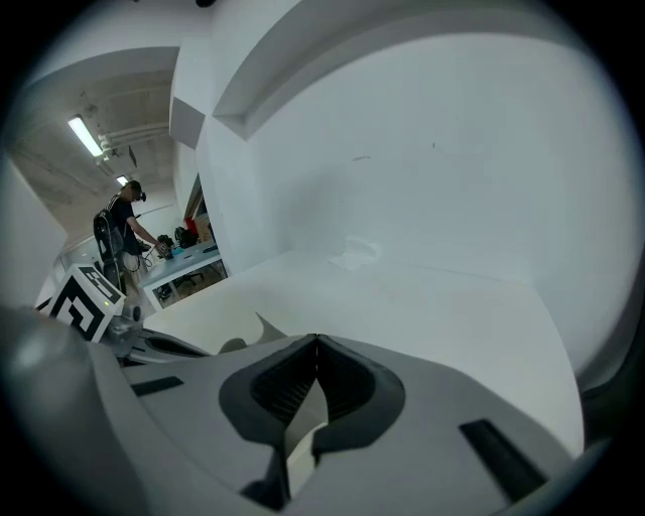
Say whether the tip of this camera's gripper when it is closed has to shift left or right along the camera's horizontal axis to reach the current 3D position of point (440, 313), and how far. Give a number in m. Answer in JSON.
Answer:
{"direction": "right", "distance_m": 0.203}

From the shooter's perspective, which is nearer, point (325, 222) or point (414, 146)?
point (414, 146)

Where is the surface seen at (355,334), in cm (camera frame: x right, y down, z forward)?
(5.0, 11.4, 21.3)

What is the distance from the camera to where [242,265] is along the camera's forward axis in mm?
716

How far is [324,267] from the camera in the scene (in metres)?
0.442

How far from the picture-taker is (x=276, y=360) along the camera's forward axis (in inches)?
2.79

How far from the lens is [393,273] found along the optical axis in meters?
0.346

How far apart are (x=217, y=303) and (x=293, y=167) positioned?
19.34 inches

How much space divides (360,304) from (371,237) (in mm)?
209

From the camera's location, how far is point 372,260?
16.56 inches

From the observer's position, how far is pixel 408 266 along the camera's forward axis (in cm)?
35.8

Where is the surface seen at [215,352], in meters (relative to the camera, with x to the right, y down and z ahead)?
(-0.176, 0.154, 0.196)

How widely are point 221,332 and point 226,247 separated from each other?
2.064 feet

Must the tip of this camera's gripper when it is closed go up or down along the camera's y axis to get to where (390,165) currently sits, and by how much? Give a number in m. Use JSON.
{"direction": "up", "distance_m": 0.267}

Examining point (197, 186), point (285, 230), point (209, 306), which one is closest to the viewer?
point (209, 306)

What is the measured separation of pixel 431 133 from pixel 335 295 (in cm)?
39.8

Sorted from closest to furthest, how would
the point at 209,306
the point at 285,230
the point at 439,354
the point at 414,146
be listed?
the point at 439,354 < the point at 414,146 < the point at 209,306 < the point at 285,230

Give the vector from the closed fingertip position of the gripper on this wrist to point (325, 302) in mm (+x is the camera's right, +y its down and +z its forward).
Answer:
(12, 35, 189)

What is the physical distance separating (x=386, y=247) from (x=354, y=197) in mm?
163

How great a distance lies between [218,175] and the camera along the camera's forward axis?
1.831 feet

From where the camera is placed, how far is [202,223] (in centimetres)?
223.5

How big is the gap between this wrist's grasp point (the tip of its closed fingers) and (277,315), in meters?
0.195

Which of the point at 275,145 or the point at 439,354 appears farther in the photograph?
the point at 275,145

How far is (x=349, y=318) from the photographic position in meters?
0.246

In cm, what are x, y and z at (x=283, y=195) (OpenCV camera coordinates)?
(-15.6, -25.7, 57.7)

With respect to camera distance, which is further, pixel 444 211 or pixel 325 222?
pixel 325 222

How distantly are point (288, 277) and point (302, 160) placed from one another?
38.1 centimetres
